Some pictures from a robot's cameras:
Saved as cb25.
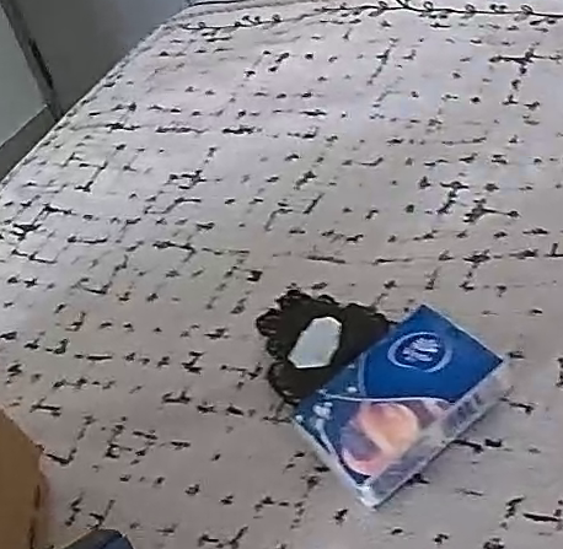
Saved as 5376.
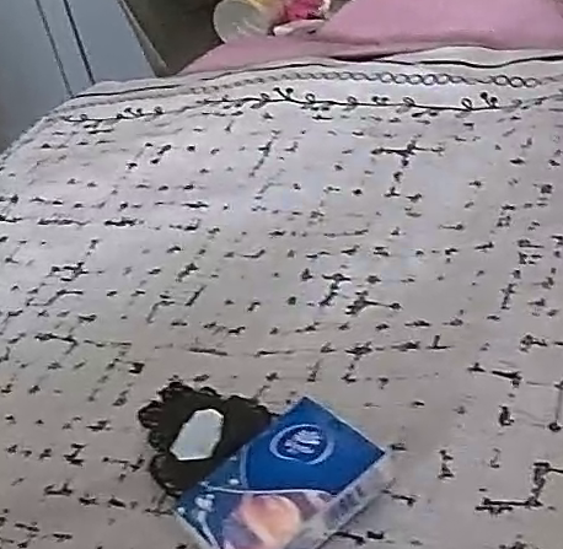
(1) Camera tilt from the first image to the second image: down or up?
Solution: up
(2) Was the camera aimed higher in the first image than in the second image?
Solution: no
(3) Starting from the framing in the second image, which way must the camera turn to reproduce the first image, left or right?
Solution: left
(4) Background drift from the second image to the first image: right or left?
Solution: right
